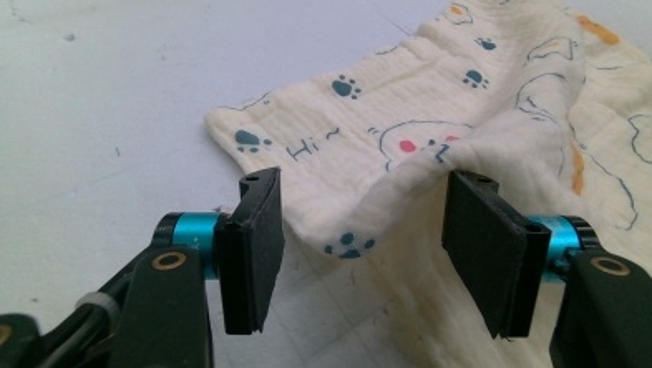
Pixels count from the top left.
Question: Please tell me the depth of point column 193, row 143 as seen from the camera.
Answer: Measured from the camera, point column 193, row 143 is 168 mm away.

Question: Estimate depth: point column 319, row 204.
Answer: Point column 319, row 204 is at a depth of 136 mm.

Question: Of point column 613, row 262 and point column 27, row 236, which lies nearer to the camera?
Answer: In the depth comparison of point column 613, row 262 and point column 27, row 236, the closer one is point column 613, row 262.

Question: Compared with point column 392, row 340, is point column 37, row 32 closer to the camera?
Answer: no

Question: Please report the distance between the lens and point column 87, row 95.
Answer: The camera's distance to point column 87, row 95 comes out to 181 mm.

